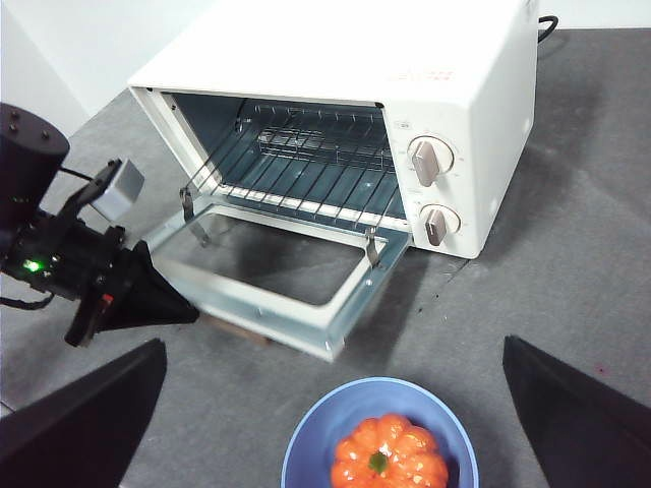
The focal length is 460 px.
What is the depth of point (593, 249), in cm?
43.9
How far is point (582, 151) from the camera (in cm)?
52.1
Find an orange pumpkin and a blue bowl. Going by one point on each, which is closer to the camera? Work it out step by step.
Orange pumpkin: pixel (388, 452), depth: about 31.8 cm
Blue bowl: pixel (358, 401), depth: about 36.7 cm
Comparison: 31.8 < 36.7
Closer: orange pumpkin
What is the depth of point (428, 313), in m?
0.441
